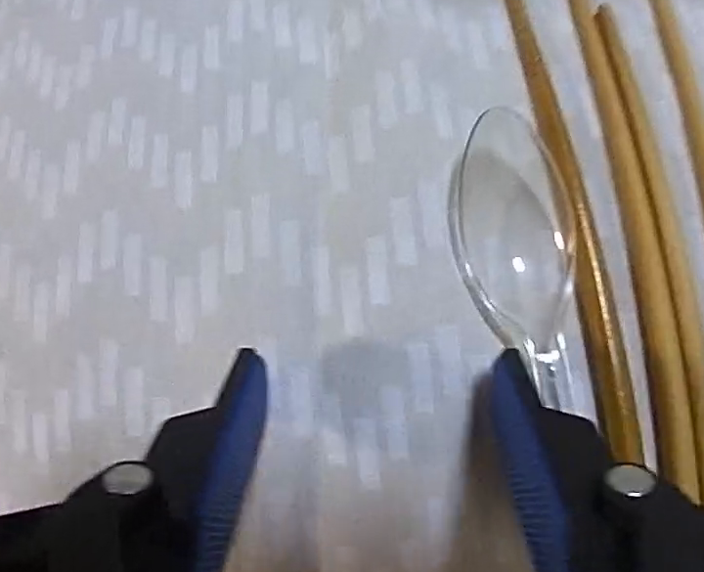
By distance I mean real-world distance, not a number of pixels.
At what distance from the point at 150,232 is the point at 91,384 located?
0.137ft

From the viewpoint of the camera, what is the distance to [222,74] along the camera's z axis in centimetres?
15.8

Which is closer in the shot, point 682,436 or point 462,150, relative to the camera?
point 682,436

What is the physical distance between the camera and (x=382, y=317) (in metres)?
0.139

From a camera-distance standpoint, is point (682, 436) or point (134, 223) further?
point (134, 223)

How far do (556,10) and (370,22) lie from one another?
0.183ft

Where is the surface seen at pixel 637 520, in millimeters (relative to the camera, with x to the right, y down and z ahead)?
(38, 33, 70)

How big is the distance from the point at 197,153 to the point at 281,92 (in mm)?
28

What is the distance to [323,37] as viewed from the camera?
0.521 feet

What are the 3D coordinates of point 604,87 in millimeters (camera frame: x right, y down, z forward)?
(69, -53, 148)

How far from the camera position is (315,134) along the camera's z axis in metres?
0.151

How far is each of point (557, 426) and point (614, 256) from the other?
0.061m

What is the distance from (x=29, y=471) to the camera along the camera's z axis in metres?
0.135

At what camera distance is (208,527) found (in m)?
0.079

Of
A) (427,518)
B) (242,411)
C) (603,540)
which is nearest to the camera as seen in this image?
(603,540)

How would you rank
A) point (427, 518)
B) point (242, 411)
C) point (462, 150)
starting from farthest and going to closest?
point (462, 150), point (427, 518), point (242, 411)

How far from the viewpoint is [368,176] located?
0.483ft

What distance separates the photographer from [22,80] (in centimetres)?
16.5

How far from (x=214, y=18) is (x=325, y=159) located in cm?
6.1

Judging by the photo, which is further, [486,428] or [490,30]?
[490,30]

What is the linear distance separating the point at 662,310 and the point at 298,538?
101mm

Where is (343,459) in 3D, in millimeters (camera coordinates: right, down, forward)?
(-2, 39, 132)

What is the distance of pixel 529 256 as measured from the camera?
0.458 ft
